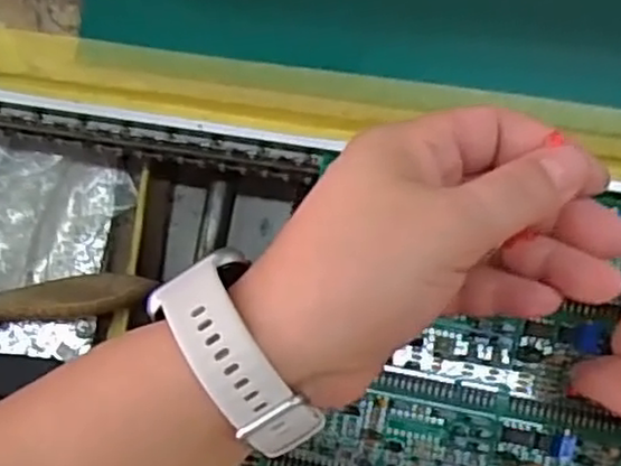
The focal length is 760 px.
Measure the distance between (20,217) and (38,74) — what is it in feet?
0.336

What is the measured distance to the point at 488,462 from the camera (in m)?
0.297

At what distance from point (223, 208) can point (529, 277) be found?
16.2cm

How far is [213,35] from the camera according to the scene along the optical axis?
30.1 cm

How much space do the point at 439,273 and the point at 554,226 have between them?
0.187 feet

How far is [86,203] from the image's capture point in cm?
38.8

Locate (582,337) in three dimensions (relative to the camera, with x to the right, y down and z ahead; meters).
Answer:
(0.096, 0.040, 0.300)

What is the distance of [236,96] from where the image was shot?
0.990 ft

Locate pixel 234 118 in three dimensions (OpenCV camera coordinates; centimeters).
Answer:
(-3.1, -4.4, 30.6)

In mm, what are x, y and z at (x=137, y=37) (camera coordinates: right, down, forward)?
(-68, -74, 299)

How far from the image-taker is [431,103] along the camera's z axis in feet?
1.007

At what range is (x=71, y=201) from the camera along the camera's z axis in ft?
1.264

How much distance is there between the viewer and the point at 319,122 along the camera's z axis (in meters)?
0.307

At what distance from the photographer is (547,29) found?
0.320 meters

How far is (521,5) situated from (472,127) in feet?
0.278

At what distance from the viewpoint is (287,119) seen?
306 mm

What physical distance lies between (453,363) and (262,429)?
10.2 centimetres
